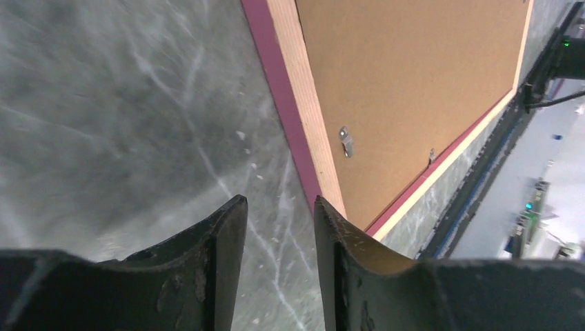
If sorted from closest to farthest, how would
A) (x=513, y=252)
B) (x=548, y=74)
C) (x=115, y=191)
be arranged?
(x=115, y=191) → (x=548, y=74) → (x=513, y=252)

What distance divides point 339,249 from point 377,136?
154 millimetres

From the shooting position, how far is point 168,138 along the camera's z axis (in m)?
0.14

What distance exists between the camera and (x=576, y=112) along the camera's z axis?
0.84 metres

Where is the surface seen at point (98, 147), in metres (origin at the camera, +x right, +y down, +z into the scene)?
(-0.079, -0.008, 0.121)

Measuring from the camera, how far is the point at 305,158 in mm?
183

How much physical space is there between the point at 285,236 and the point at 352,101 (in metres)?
0.10

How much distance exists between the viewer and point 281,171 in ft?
0.62

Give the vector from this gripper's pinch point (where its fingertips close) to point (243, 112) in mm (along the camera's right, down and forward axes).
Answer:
(-19, -47, 9)

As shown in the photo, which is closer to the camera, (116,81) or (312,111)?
(116,81)

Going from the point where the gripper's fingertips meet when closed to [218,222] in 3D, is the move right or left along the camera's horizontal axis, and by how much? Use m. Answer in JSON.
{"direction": "left", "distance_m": 0.020}

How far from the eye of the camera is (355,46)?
17.7cm

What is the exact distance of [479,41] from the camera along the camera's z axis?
11.47 inches

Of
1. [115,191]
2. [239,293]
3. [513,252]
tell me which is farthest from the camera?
[513,252]

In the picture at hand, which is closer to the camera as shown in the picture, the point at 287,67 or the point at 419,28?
the point at 287,67

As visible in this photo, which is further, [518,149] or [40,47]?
[518,149]

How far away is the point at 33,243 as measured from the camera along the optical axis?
11.6 cm

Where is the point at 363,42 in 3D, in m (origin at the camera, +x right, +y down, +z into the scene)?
(0.044, -0.076, 0.181)

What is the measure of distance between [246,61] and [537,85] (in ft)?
1.74

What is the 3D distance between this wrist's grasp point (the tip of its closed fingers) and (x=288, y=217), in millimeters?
60

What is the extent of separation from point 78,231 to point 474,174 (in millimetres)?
477

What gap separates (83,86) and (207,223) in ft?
0.23

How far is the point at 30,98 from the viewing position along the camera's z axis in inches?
4.03

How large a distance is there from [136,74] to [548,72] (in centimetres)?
61.0

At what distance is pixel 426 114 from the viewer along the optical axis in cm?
26.2

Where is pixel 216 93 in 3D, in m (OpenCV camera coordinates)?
(-0.037, -0.036, 0.145)

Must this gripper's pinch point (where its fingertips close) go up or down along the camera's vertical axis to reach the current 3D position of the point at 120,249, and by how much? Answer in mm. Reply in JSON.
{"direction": "down", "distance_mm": 21}
